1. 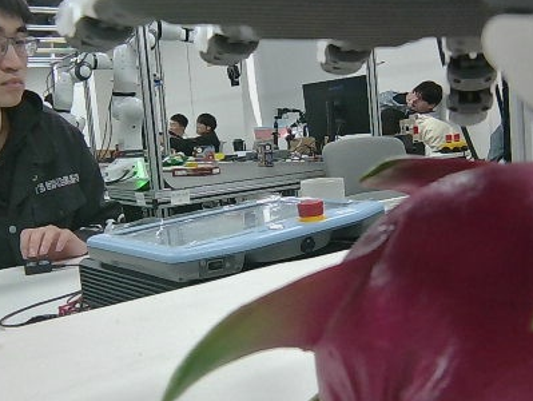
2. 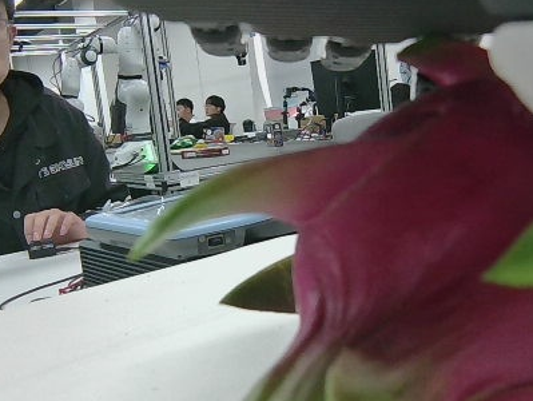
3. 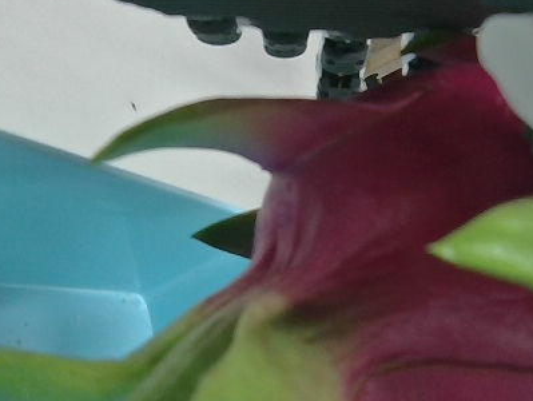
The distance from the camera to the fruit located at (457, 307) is 3.9 in.
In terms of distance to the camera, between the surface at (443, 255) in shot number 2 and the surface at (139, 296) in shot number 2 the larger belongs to the surface at (139, 296) in shot number 2.
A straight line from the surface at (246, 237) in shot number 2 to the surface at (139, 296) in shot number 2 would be 7.6 in long.
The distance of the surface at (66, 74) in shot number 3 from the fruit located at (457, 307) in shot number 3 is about 14.5 in.
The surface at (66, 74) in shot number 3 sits 16.2 in from the camera.
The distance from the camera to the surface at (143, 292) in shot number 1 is 25.1 in.
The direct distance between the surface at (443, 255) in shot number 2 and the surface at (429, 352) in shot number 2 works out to 0.6 in.
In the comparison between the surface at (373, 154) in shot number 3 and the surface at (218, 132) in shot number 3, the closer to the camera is the surface at (373, 154) in shot number 3.
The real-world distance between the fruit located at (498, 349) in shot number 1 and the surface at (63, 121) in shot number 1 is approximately 52.5 in.
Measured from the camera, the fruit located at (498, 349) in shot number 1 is 3.9 in away.
